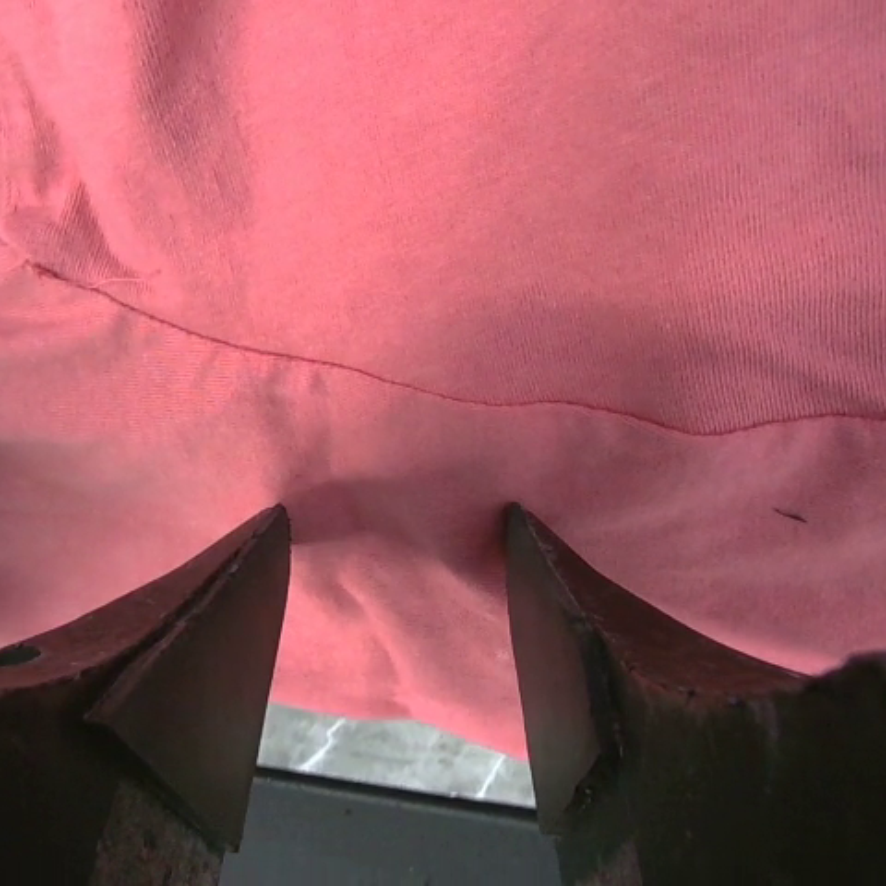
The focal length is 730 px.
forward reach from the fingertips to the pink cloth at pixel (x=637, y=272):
15 millimeters
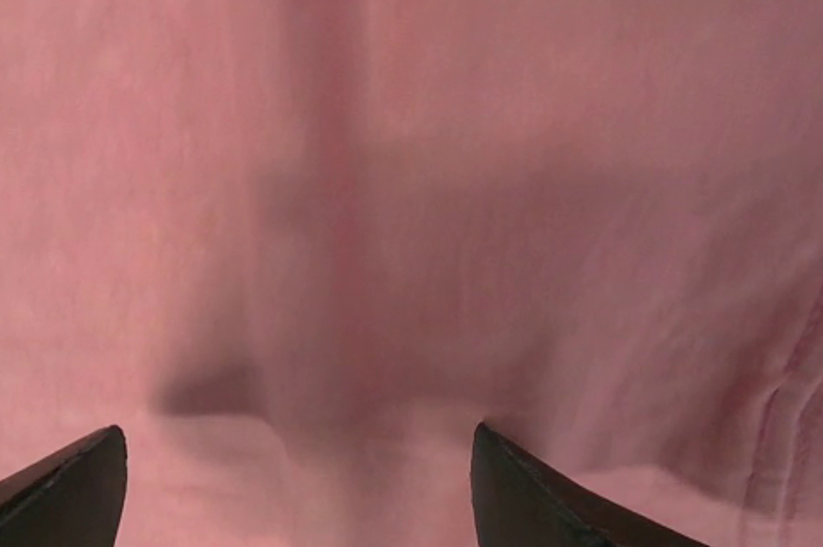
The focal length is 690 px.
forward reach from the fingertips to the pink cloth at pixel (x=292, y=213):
25 millimeters
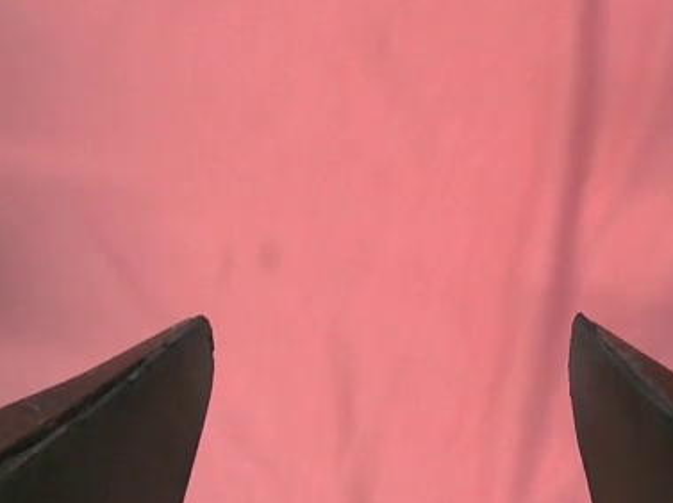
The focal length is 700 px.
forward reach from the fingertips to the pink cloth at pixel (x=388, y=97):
164 millimeters
